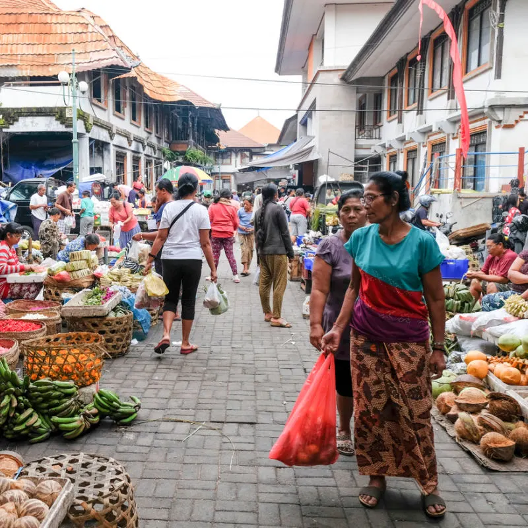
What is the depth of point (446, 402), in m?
4.602
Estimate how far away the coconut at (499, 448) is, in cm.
373.4
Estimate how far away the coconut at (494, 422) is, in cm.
399.4
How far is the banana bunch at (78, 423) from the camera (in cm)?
397.5
